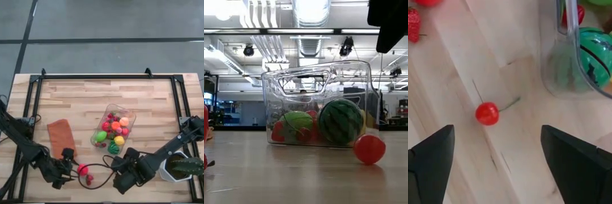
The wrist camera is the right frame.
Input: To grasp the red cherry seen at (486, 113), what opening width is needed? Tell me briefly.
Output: Best guess: 2.5 centimeters.
